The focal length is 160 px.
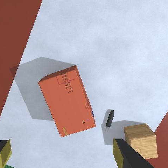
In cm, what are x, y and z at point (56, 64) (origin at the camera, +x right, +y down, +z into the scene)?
(-4.8, -3.3, 28.3)

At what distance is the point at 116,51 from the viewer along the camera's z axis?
10.99 inches

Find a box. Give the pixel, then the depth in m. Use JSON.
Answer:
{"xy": [68, 101], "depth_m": 0.244}

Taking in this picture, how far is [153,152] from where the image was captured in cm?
27.7

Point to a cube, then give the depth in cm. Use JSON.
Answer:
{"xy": [142, 140], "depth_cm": 27.2}

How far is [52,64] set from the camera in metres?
0.283

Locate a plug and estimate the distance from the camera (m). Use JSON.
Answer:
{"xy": [110, 120], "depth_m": 0.300}

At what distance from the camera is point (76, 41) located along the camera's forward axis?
27.4 cm

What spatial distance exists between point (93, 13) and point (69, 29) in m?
0.047

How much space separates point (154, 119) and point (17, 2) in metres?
0.311

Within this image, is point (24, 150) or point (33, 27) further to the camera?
point (24, 150)

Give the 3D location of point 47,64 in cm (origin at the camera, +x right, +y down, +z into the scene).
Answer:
(-6.4, -3.4, 28.2)

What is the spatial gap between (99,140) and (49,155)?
104mm

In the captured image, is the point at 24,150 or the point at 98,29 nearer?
the point at 98,29

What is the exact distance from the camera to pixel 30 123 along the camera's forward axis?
0.308m

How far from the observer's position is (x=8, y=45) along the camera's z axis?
0.274 m

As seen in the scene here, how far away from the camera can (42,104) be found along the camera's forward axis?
0.300 meters

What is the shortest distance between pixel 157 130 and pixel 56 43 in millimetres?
244

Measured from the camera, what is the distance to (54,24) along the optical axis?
26.7 cm
